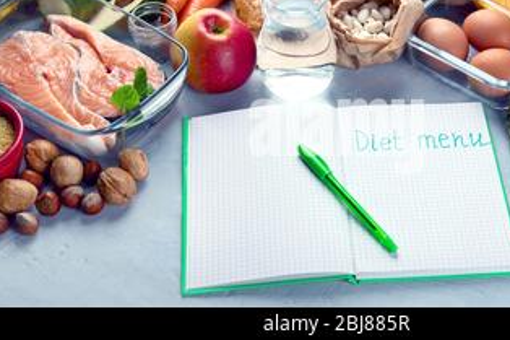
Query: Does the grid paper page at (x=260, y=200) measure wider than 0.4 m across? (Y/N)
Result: N.
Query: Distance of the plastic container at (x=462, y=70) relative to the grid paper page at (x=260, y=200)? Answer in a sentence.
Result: The grid paper page at (x=260, y=200) and the plastic container at (x=462, y=70) sit about 0.25 m from each other.
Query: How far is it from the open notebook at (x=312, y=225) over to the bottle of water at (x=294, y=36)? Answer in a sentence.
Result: A straight line from the open notebook at (x=312, y=225) to the bottle of water at (x=294, y=36) would be 0.21 m long.
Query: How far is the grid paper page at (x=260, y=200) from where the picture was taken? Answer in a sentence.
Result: The camera sees the grid paper page at (x=260, y=200) at a depth of 1.19 m.
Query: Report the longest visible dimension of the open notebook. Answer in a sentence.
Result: The longest measurement of the open notebook is around 0.30 m.
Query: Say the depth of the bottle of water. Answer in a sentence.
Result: From where the picture was taken, the bottle of water is about 1.26 m away.
